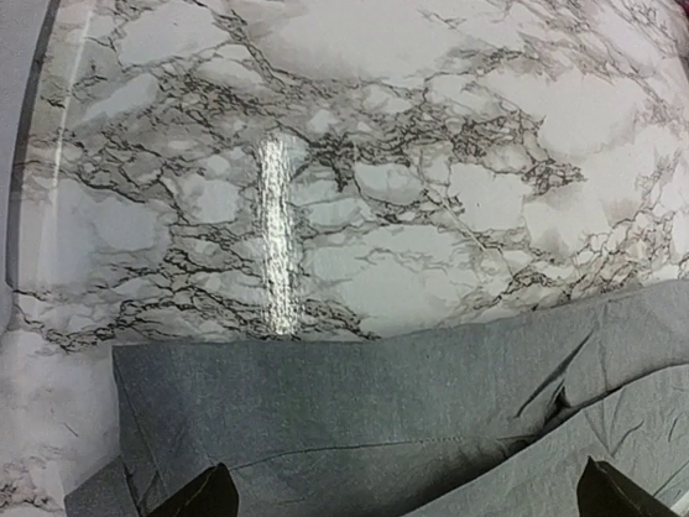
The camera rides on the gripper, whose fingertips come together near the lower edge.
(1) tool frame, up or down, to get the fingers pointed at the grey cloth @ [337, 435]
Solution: Shift down.
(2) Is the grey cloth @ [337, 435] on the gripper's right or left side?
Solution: Easy: left.
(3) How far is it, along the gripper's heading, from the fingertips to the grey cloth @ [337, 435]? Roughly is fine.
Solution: Estimated 8 cm.
